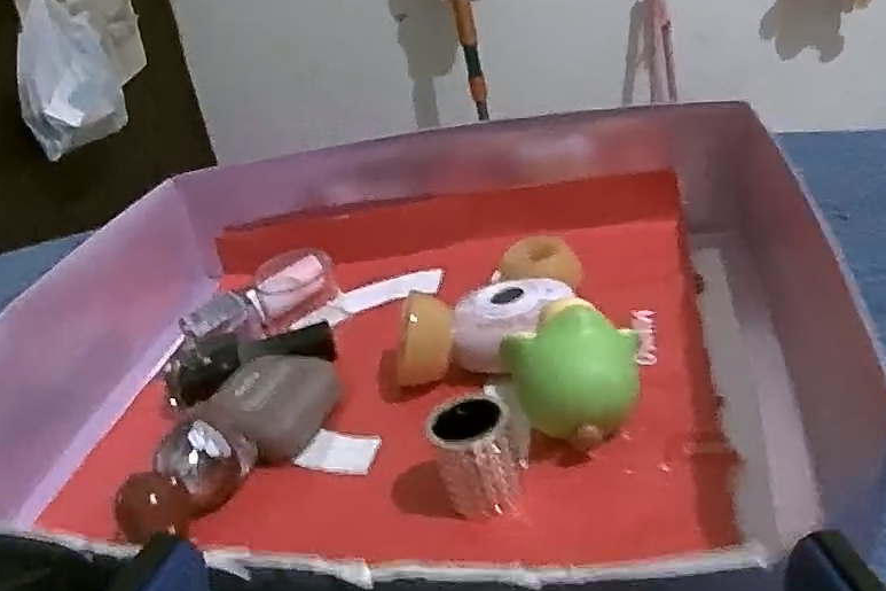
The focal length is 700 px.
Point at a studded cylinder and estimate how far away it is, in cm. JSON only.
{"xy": [481, 453], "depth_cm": 19.8}
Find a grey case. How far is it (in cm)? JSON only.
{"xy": [275, 407], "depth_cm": 24.8}
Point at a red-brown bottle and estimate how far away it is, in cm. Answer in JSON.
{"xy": [161, 499], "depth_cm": 20.6}
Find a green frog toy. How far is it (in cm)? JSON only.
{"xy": [573, 385], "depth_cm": 21.4}
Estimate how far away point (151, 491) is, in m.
0.206
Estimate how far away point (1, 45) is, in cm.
88.4
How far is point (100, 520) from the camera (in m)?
0.234
